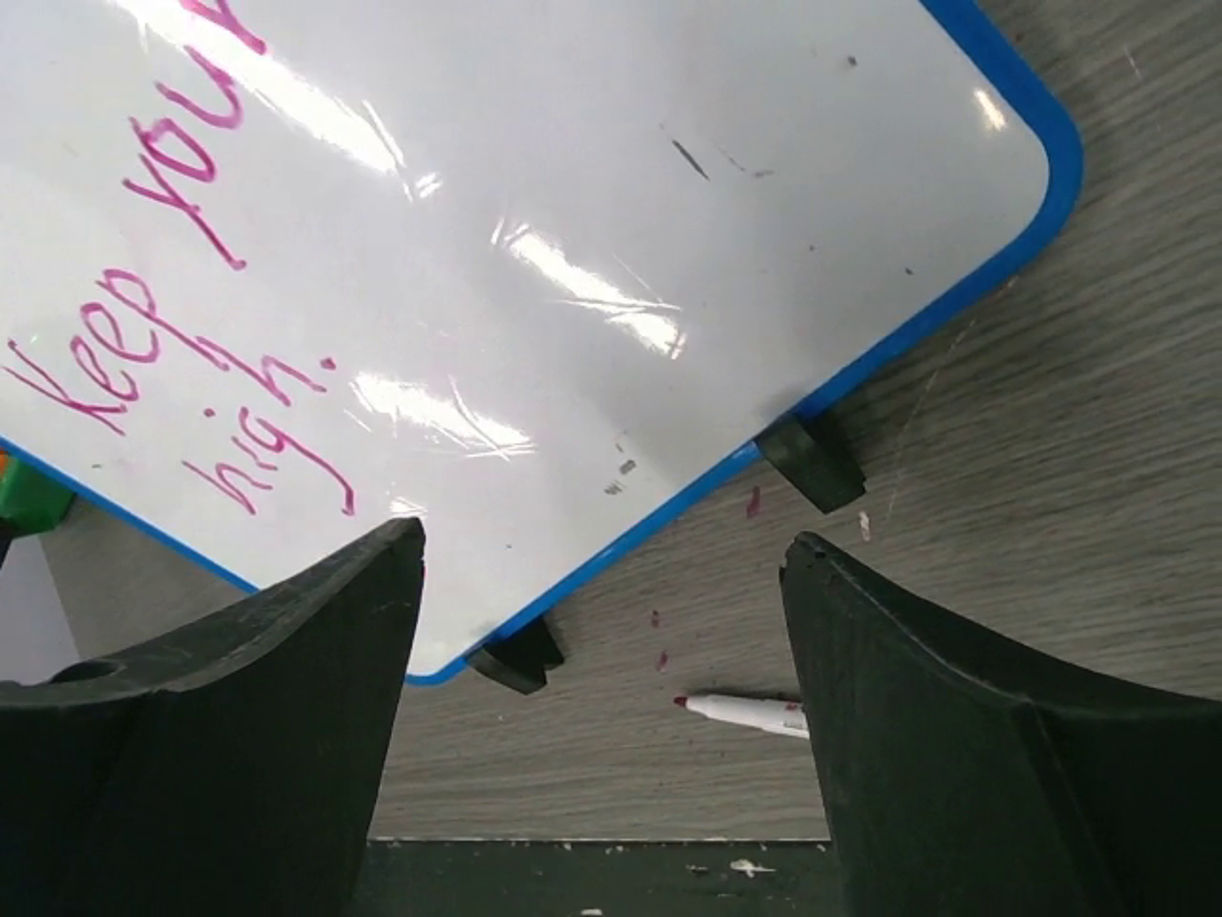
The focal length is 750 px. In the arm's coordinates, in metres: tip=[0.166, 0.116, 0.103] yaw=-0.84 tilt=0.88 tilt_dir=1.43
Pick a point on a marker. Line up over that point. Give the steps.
Marker: at (783, 717)
Spot straight below the gripper: (804, 458)
Error right in the image ≈ 0.002 m
Error up in the image ≈ -0.083 m
Image right, in the arm's axes = (cos(yaw), sin(yaw)) = (cos(-0.84), sin(-0.84)) = (0.667, -0.745)
Image up, in the arm's axes = (-sin(yaw), cos(yaw)) = (0.745, 0.667)
Move = error right × image right + error up × image up = 0.002 × (0.667, -0.745) + (-0.083) × (0.745, 0.667) = (-0.061, -0.057) m
Goal = tip + move = (0.166, 0.116) + (-0.061, -0.057) = (0.105, 0.059) m
Length of the move = √((-0.061)² + (-0.057)²) = 0.083 m
Lined up before the move (within 0.02 m)? 0.083 ≥ 0.02, so no
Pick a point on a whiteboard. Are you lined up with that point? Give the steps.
Whiteboard: at (485, 268)
Spot straight below the gripper: (804, 458)
Error right in the image ≈ -0.052 m
Error up in the image ≈ 0.055 m
Image right, in the arm's axes = (cos(yaw), sin(yaw)) = (cos(-0.84), sin(-0.84)) = (0.667, -0.745)
Image up, in the arm's axes = (-sin(yaw), cos(yaw)) = (0.745, 0.667)
Move = error right × image right + error up × image up = -0.052 × (0.667, -0.745) + 0.055 × (0.745, 0.667) = (0.006, 0.075) m
Goal = tip + move = (0.166, 0.116) + (0.006, 0.075) = (0.172, 0.191) m
Length of the move = √(0.006² + 0.075²) = 0.075 m
Lined up (within 0.02 m)? 0.075 ≥ 0.02, so no
